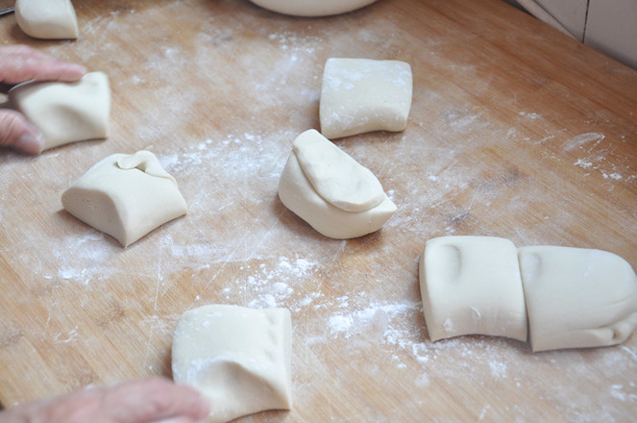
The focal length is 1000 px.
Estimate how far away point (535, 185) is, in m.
0.611
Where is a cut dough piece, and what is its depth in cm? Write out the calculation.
Pixel: (125, 196)
Opposite edges: (61, 199), (181, 194)
Size in pixels = sqrt((181 - 61)^2 + (199 - 194)^2) = 120 px
Actual size ≈ 7.0 cm
Depth = focal length * actual size / size in pixels = 1000 * 7.0 / 120 = 58.3 cm
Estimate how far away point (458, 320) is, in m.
0.540
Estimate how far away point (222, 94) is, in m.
0.672
